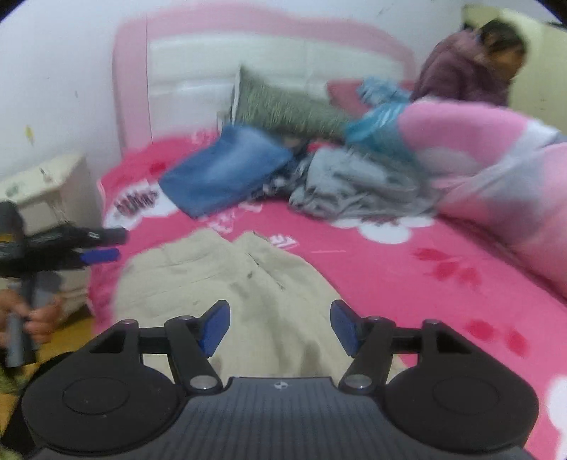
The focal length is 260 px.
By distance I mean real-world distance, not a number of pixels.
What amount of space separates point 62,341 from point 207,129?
0.891 metres

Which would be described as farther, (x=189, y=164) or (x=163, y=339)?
(x=189, y=164)

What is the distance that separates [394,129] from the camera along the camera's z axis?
50.8 centimetres

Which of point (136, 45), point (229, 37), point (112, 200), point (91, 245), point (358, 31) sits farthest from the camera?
point (358, 31)

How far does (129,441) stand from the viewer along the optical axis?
33mm

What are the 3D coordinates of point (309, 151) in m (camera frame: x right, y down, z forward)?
(0.063, -0.199, 0.557)

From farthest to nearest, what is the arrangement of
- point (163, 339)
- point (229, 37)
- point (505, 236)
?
point (229, 37) > point (505, 236) > point (163, 339)

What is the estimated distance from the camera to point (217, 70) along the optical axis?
2.558ft

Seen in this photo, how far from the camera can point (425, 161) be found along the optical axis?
0.486m

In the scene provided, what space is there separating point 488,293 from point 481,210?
6.56 inches

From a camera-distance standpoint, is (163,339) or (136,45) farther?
(136,45)

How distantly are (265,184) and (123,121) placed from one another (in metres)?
0.629

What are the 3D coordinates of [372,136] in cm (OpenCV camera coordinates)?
(21.7, -25.1, 56.5)

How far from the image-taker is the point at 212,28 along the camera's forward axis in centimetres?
69.0

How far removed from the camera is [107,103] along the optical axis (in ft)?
2.205

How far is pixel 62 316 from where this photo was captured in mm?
633

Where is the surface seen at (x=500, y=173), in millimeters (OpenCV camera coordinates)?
(388, -122, 335)

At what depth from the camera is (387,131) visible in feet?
1.725

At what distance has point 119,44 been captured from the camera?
1.865ft

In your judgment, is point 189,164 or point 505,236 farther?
point 189,164

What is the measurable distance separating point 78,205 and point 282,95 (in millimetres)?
711

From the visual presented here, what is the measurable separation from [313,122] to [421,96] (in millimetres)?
381

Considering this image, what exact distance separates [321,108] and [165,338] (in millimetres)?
900
